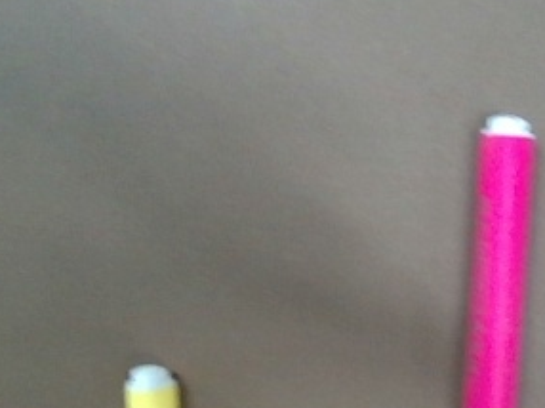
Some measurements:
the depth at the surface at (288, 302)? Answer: 9.5 inches
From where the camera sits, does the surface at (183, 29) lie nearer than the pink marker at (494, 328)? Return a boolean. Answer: false
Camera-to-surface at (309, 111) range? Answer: 9.4 inches
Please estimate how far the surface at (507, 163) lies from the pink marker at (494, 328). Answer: 1.9 inches
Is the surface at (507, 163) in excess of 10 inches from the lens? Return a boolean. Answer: false
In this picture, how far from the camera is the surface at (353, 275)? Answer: 9.2 inches
